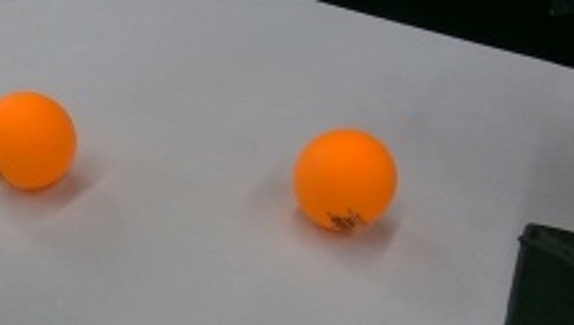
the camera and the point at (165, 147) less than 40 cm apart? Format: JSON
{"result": true}
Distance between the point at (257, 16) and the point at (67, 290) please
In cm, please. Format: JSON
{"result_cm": 29.1}
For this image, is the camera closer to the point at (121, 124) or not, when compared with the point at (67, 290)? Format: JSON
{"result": false}
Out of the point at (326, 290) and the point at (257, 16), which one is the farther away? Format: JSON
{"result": "point at (257, 16)"}
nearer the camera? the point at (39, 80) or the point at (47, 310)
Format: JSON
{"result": "point at (47, 310)"}
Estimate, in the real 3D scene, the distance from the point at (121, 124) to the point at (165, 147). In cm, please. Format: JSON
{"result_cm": 3.0}
